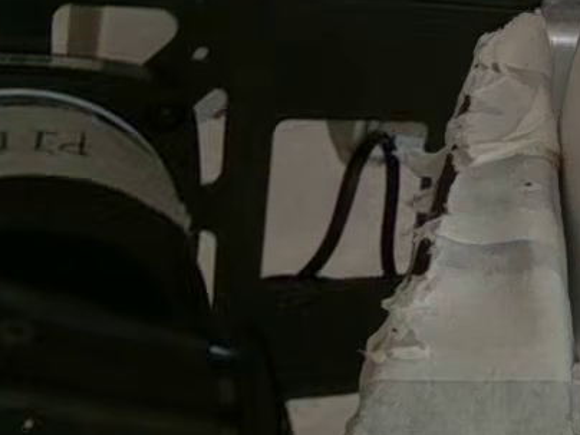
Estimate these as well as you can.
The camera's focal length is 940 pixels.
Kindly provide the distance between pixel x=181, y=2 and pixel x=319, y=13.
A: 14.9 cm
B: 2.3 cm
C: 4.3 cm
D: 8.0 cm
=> C
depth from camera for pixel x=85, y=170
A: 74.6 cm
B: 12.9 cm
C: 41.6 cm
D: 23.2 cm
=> D
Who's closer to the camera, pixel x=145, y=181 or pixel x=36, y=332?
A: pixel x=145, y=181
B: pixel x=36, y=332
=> B
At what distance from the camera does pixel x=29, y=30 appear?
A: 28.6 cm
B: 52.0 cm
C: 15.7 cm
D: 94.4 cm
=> A
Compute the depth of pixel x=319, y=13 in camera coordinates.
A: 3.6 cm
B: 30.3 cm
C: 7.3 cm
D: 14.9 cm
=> B
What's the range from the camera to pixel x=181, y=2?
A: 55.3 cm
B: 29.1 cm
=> B
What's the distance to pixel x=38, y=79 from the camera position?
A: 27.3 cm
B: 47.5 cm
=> A
